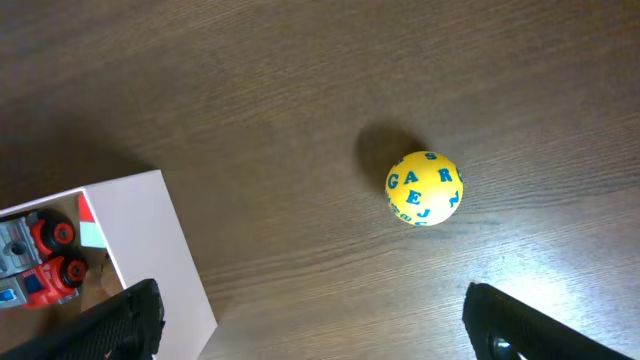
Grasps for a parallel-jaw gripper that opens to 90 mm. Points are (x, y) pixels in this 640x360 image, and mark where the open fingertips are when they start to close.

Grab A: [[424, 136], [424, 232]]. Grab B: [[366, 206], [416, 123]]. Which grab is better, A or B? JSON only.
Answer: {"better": "A", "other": "slips"}

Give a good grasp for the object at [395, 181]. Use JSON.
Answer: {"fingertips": [[390, 224], [449, 146]]}

